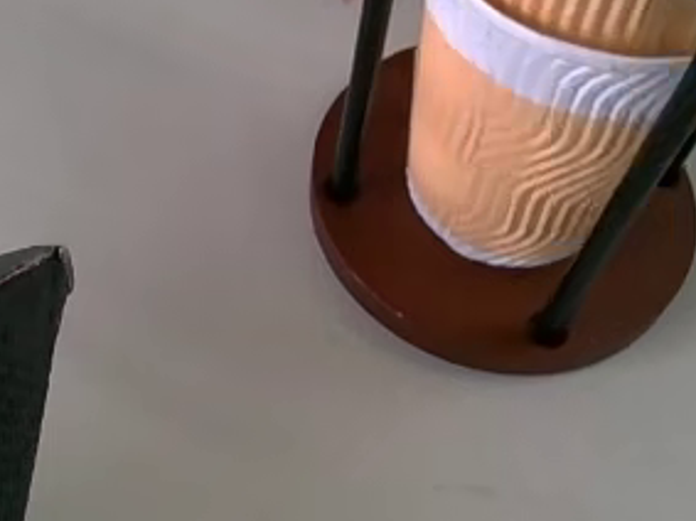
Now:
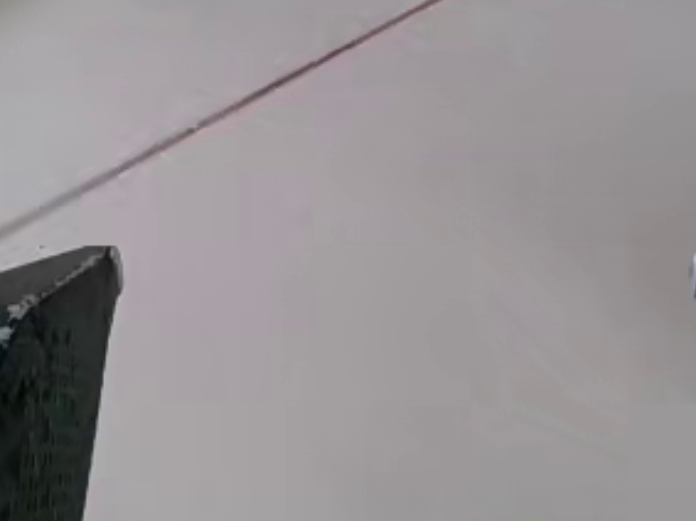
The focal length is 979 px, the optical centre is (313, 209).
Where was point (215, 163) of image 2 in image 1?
out of view
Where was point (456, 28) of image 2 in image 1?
out of view
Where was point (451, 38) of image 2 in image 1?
out of view
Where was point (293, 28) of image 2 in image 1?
out of view
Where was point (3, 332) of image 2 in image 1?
on the gripper
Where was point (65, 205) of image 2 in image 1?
out of view
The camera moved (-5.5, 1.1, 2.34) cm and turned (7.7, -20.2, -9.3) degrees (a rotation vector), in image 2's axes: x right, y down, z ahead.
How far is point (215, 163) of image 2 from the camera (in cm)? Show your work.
Match in image 1: out of view, so can't triangulate
Estimated depth ~ 27.9 cm
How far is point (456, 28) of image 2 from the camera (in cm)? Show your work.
Match in image 1: out of view, so can't triangulate
Estimated depth ~ 30.7 cm
